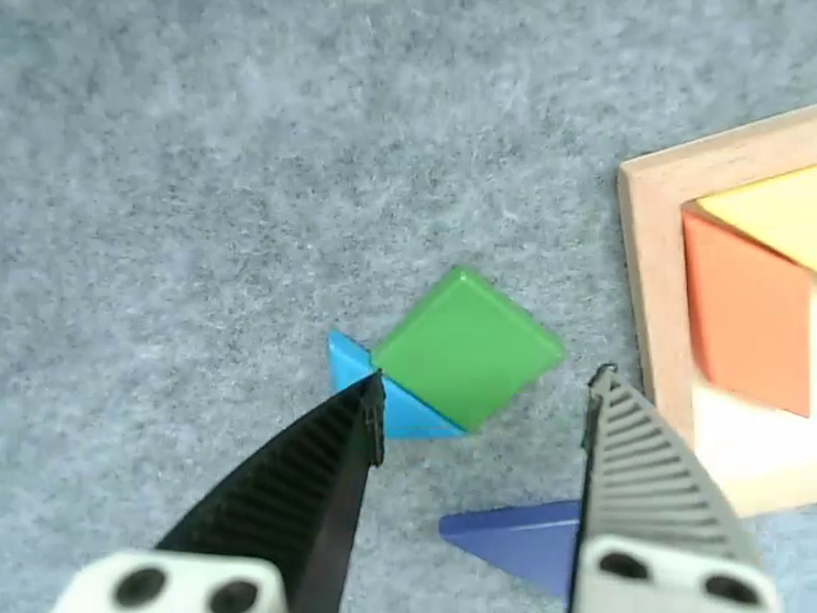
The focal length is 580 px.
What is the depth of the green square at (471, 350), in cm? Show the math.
Actual size: about 3.6 cm
Edges: (423, 401), (516, 304)
Size in the image = sqrt((516 - 423)^2 + (401 - 304)^2) = 134 px
Depth = focal length * actual size / size in the image = 580 * 3.6 / 134 = 15.6 cm
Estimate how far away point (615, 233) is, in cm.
13.6
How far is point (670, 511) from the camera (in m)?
0.08
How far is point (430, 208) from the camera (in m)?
0.13
